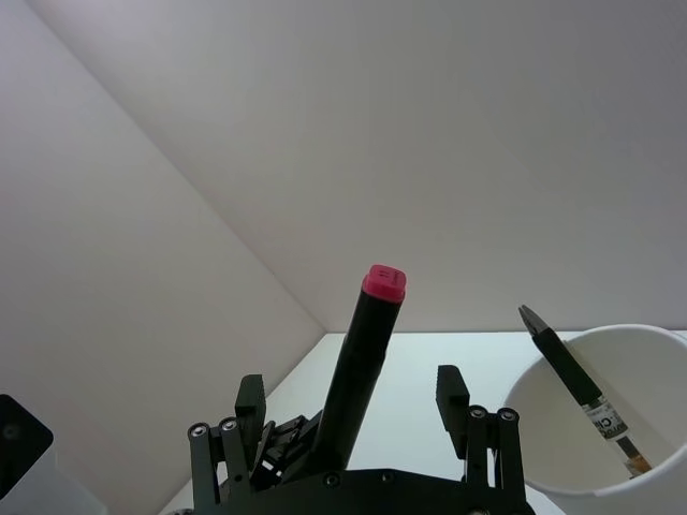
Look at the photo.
Quick one: depth of the surface at x=166, y=284? No need to be exact. -> 0.74 metres
Let me know the depth of the surface at x=382, y=447. No need to be exact. -> 0.47 metres
Check if the surface at x=547, y=334 is closer to camera than the surface at x=200, y=238. Write 1 for yes and 0 for no. -> 1
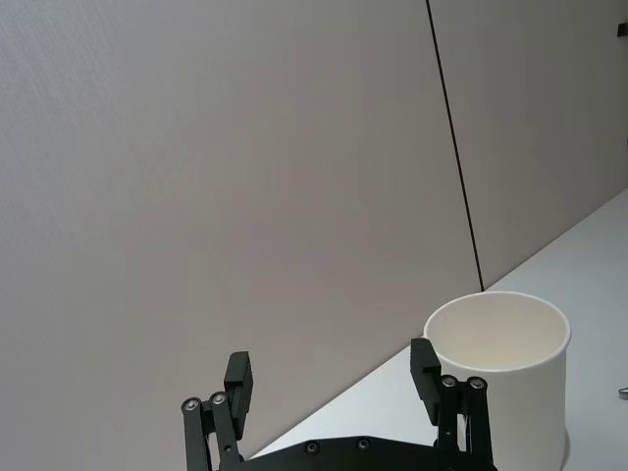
Quick one: depth of the surface at x=566, y=106? No need to be exact. -> 0.55 metres
Let me know the depth of the surface at x=109, y=271. No need to be exact. -> 0.28 metres
Check if the surface at x=528, y=224 is closer to camera than the surface at x=381, y=130. Write 1 for yes and 0 for no. -> 0
